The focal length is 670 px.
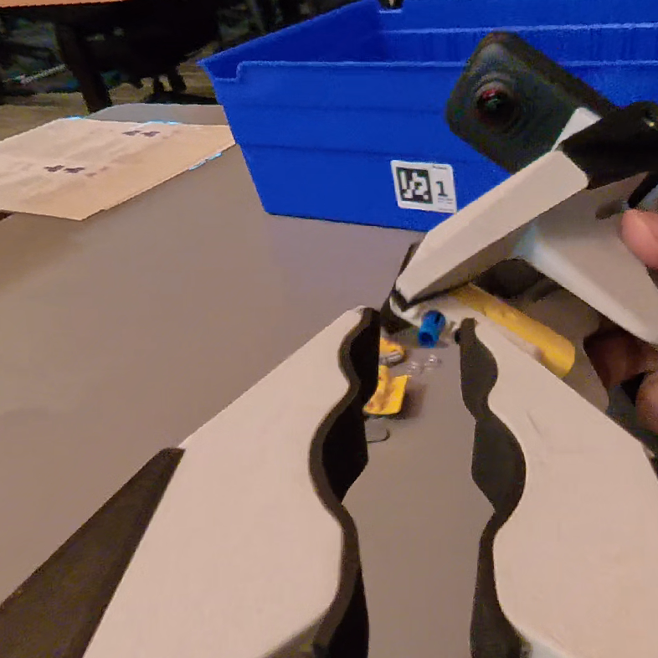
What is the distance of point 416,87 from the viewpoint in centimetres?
36.6

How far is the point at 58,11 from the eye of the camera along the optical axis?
95.93 inches

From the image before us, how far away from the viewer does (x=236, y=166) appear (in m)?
0.604

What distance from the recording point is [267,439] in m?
0.099

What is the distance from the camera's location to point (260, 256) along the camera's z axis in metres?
0.440

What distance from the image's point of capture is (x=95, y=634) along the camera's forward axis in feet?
0.236
